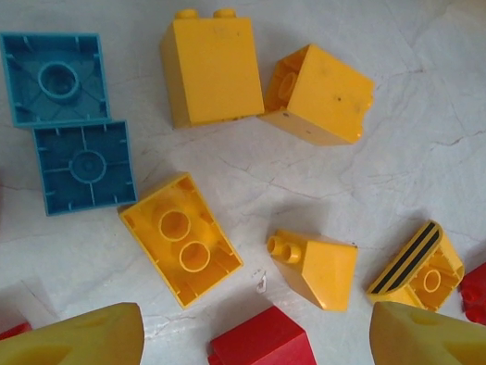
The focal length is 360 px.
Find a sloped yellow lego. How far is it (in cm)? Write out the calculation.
Pixel: (315, 262)
Endpoints: (275, 263), (351, 278)
Size in the image = sqrt((351 - 275)**2 + (278 - 263)**2) = 77 px
True size ~ 3.7 cm
Distance = focal length * true size / size in the image = 360 * 3.7 / 77 = 17.3 cm
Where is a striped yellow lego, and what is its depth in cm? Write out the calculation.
Pixel: (426, 271)
Endpoints: (397, 256), (446, 298)
Size in the image = sqrt((446 - 397)**2 + (298 - 256)**2) = 65 px
True size ~ 3.7 cm
Distance = focal length * true size / size in the image = 360 * 3.7 / 65 = 20.5 cm
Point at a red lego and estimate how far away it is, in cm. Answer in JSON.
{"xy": [261, 361], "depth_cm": 15.6}
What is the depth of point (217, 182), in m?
0.176
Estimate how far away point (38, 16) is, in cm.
14.2
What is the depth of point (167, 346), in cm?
17.1
